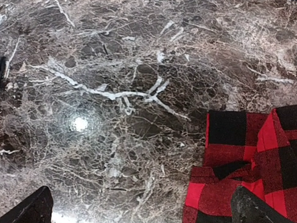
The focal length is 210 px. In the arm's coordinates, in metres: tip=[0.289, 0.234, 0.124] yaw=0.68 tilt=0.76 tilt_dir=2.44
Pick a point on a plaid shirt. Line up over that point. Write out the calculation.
Plaid shirt: pixel (268, 161)
Spot straight below the gripper: (162, 178)
Offset right in the image: about 0.098 m
Offset up in the image: about 0.010 m
Image right, in the arm's axes = (cos(yaw), sin(yaw)) = (cos(0.68), sin(0.68)) = (0.778, 0.629)
Image up, in the arm's axes = (-sin(yaw), cos(yaw)) = (-0.629, 0.778)
Move = offset right * image right + offset up * image up = 0.098 * (0.778, 0.629) + 0.010 * (-0.629, 0.778) = (0.070, 0.069) m
New position = tip + move = (0.289, 0.234) + (0.070, 0.069) = (0.359, 0.303) m
Distance to move = sqrt(0.070^2 + 0.069^2) = 0.098 m
Lined up already (within 0.02 m)? 0.098 >= 0.02, so no
